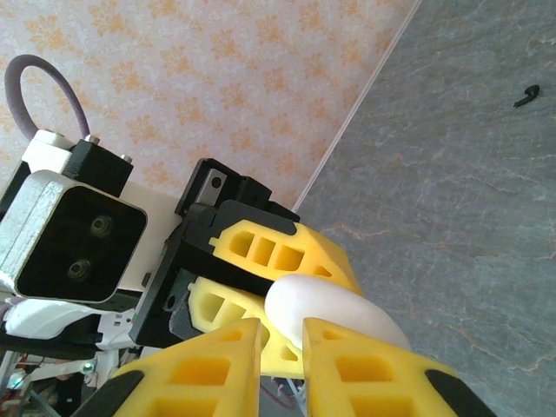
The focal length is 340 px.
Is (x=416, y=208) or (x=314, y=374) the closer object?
(x=314, y=374)

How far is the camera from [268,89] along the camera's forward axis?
2.321ft

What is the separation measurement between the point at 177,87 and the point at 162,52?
0.063 meters

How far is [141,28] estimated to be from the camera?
0.575 m

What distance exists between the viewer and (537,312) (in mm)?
351

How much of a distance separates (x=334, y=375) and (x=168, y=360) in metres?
0.033

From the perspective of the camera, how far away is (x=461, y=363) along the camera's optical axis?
38.8 centimetres

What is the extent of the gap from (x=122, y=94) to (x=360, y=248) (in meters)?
0.499

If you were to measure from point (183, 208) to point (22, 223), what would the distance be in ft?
0.239

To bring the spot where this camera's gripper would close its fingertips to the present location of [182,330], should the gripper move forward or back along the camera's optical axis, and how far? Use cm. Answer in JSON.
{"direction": "forward", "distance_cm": 4.7}

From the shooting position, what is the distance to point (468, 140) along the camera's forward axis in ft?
1.580

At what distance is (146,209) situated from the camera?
164 millimetres

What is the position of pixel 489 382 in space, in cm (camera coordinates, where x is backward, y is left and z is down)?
(-36.1, -22.3, 19.0)

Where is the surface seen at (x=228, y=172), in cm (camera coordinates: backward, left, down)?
(-18.5, 2.9, -1.8)

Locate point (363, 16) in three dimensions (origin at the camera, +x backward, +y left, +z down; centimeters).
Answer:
(-72.7, -17.7, -40.7)

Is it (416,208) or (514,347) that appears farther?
(416,208)

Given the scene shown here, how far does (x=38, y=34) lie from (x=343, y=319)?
656 mm

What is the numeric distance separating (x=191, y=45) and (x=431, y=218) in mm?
508

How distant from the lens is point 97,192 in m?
0.123

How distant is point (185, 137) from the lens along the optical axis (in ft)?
2.228

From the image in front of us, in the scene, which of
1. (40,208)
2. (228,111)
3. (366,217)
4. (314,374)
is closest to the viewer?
(314,374)

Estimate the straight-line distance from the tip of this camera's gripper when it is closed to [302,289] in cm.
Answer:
1.5

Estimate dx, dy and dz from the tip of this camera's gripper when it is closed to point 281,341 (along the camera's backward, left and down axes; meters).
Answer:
(-0.026, 0.000, 0.013)

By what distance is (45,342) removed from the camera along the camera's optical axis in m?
0.407

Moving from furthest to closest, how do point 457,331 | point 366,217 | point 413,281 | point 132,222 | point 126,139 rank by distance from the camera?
1. point 126,139
2. point 366,217
3. point 413,281
4. point 457,331
5. point 132,222

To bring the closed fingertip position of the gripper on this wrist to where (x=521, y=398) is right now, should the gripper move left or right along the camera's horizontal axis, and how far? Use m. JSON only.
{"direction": "right", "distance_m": 0.240}

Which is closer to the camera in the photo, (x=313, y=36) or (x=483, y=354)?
(x=483, y=354)
